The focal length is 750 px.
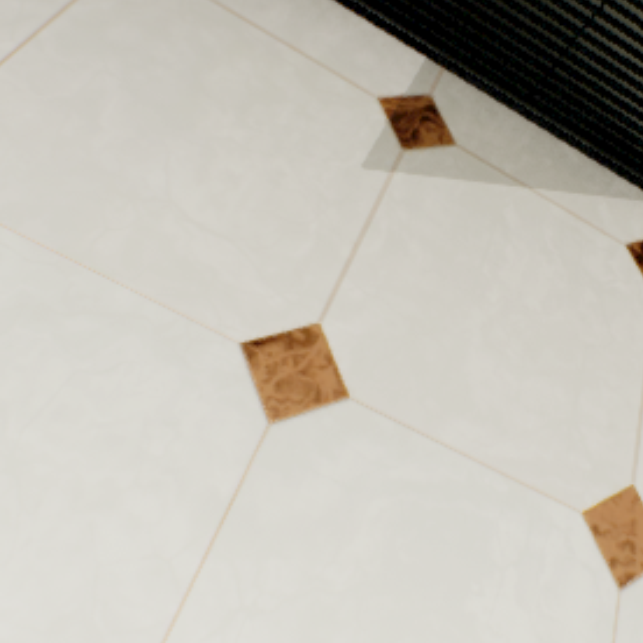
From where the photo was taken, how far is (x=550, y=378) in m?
1.59

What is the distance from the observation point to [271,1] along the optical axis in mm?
1821

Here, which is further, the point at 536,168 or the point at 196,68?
the point at 536,168

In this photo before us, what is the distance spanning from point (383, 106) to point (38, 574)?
3.90 ft

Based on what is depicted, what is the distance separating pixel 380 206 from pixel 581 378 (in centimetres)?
59

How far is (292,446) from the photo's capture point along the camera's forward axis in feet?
4.47

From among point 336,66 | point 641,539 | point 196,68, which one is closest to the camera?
point 641,539

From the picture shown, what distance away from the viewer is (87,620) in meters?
1.17

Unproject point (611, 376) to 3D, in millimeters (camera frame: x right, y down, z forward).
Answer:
(672, 126, 1646)

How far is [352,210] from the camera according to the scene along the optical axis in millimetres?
1622

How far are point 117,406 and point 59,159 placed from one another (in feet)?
1.59

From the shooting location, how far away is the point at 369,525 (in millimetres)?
1340

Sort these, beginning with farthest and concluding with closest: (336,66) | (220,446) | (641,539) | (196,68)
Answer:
(336,66) > (196,68) > (641,539) > (220,446)

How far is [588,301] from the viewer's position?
5.65ft

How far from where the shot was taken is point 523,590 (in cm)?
137

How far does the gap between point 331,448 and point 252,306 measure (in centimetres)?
30

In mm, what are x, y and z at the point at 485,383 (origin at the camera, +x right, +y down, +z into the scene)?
(348, 125, 1535)

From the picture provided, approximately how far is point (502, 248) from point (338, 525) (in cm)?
75

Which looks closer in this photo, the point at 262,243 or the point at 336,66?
the point at 262,243

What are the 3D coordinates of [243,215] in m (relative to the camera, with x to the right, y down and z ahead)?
(-0.14, -0.22, 1.53)

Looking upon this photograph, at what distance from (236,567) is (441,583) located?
1.16 feet

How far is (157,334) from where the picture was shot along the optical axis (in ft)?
4.52

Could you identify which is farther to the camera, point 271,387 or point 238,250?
point 238,250
